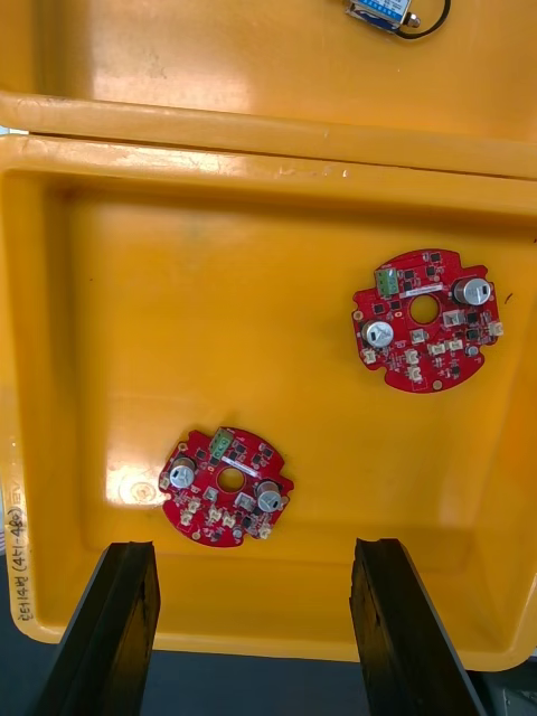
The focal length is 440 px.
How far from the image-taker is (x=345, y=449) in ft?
1.030

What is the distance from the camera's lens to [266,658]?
0.381 m

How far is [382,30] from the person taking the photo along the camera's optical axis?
9.41 inches

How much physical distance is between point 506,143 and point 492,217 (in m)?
0.039

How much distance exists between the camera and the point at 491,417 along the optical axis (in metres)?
0.307

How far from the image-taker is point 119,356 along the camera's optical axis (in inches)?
11.58

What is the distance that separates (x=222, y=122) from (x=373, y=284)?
136 millimetres

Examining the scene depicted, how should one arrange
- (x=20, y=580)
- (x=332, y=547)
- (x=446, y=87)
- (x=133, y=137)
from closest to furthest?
(x=133, y=137)
(x=446, y=87)
(x=20, y=580)
(x=332, y=547)

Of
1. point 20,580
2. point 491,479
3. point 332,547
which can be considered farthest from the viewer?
point 332,547

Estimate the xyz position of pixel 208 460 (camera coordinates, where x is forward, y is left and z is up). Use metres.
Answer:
(0.309, 0.035, -0.080)

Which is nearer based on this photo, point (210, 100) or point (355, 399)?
point (210, 100)

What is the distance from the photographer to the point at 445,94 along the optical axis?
0.248 metres

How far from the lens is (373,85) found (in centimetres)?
24.7

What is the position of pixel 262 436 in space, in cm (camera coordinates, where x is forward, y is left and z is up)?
(31.2, -0.3, -6.3)

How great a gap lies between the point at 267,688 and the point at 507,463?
297mm

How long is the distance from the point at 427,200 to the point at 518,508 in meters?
0.216

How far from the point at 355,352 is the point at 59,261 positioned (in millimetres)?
195

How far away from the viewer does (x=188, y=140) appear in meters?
0.198

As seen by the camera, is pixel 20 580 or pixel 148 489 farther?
pixel 148 489

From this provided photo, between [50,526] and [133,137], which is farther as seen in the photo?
[50,526]

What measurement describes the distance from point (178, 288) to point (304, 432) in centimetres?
13.2

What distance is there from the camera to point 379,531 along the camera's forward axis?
337mm

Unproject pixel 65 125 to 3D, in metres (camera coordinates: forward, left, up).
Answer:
(0.196, 0.086, 0.100)
